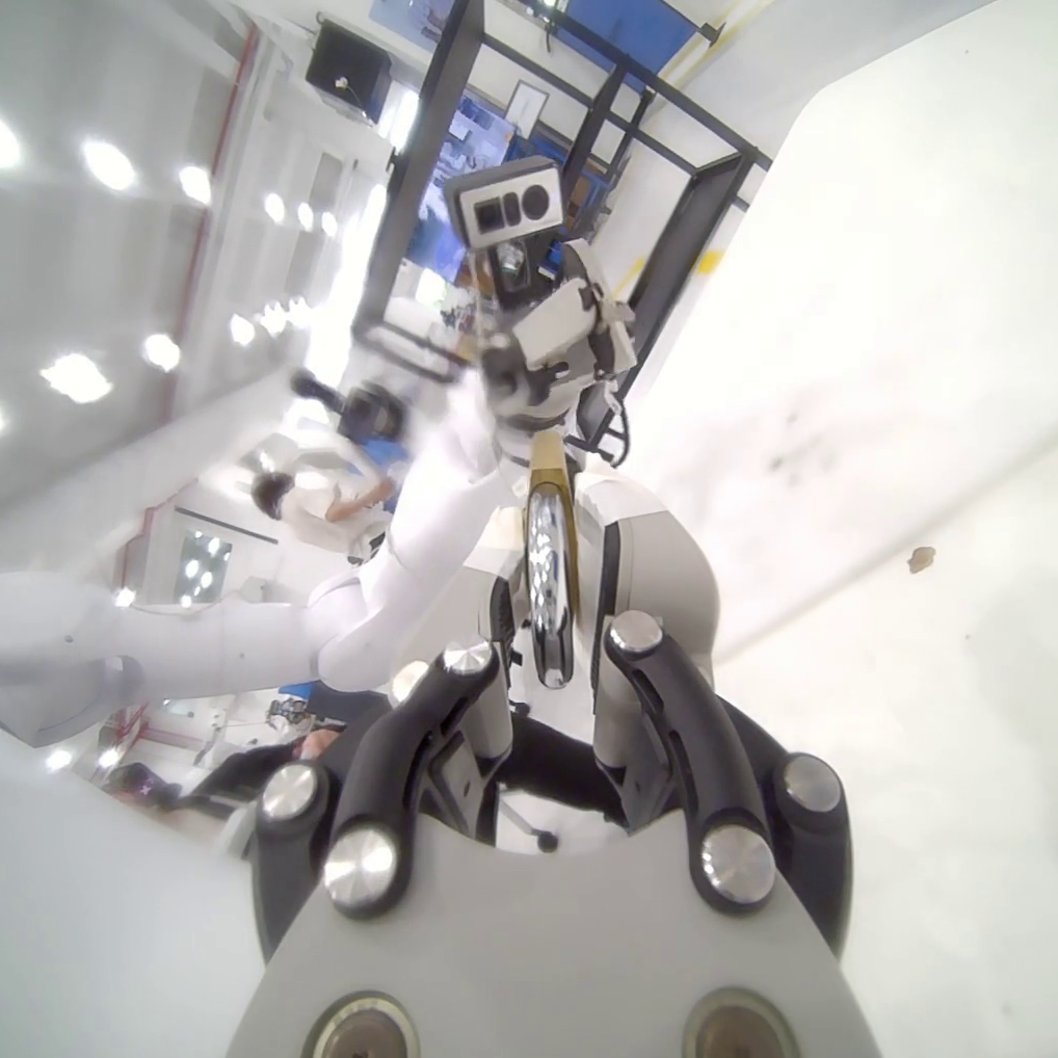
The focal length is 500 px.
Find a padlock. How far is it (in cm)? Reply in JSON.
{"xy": [546, 487], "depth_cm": 11.8}
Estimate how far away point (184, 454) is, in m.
4.228
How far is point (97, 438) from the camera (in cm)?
367.4
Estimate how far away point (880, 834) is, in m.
0.206
